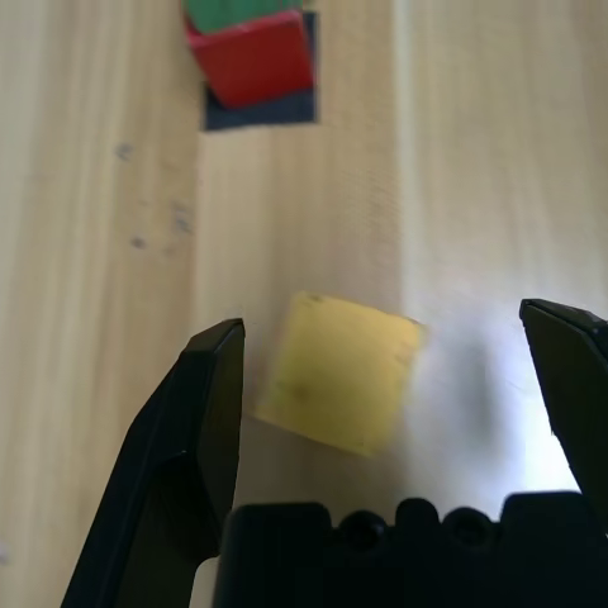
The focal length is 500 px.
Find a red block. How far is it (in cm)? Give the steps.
Location: (253, 62)
Edges: (198, 62), (311, 56)
Span in the image = √((311 − 198)² + (62 − 56)²) = 113 px
True span ≈ 4.2 cm
Depth = focal length × true span ÷ span in the image = 500 × 4.2 ÷ 113 = 18.6 cm
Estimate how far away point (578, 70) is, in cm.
19.6
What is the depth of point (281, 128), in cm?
20.6
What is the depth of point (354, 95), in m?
0.205
